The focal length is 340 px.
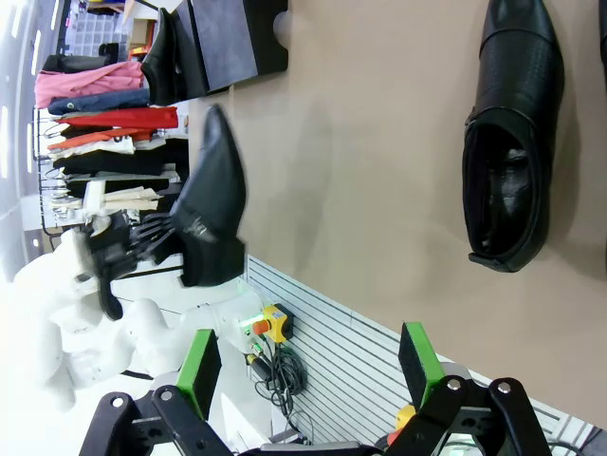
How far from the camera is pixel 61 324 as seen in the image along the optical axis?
461 millimetres

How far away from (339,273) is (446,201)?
22.0 centimetres

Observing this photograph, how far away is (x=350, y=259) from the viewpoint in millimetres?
505

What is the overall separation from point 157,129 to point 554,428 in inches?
91.22

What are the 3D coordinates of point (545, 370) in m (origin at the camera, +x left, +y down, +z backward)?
(-0.252, 0.143, -0.276)

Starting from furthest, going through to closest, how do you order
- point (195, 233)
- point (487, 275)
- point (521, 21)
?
point (195, 233) → point (487, 275) → point (521, 21)

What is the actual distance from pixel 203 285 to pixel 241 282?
2.181 feet

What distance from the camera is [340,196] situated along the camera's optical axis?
50.3 centimetres

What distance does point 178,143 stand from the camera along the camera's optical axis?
203.4 cm

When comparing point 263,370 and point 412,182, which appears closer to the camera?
point 412,182

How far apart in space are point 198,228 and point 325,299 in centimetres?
41.9

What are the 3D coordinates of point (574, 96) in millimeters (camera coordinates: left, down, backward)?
(-245, -124, -225)

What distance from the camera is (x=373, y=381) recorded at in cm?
69.3

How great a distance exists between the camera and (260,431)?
113.2 centimetres

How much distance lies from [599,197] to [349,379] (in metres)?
0.67

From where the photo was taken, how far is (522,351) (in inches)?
11.81

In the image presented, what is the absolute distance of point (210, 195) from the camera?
0.45m

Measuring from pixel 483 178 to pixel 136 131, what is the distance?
196.9 centimetres

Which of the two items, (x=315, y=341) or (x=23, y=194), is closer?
(x=315, y=341)

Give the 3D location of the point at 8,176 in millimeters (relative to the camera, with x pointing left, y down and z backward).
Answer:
(4825, -935, -4054)

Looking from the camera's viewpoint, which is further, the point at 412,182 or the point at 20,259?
the point at 20,259

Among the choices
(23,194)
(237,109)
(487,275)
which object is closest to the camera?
(487,275)

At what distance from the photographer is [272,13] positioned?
510mm
